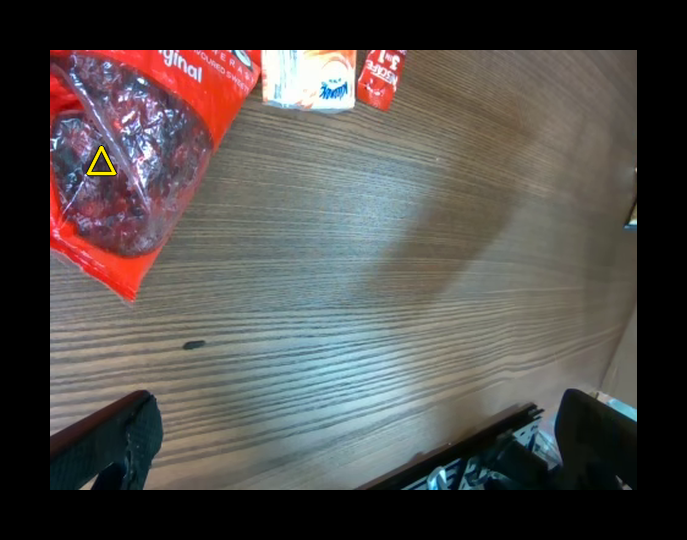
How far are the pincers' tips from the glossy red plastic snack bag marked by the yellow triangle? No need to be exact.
0.13 metres

